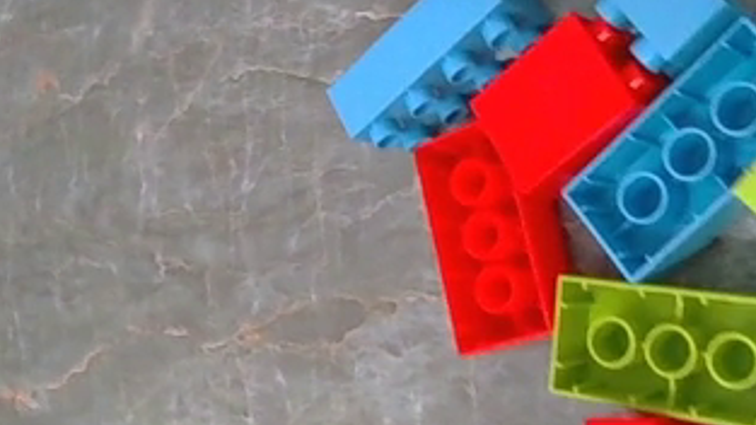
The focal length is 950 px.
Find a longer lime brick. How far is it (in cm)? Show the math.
Pixel: (711, 358)
Edges: (678, 417), (692, 290)
Span in the image = √((692 - 678)² + (417 - 290)²) = 128 px
True span ≈ 3.2 cm
Distance = focal length · true span / span in the image = 950 · 3.2 / 128 = 23.8 cm
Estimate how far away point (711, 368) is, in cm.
22.7
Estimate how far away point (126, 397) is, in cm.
39.8
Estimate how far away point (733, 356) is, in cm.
23.1
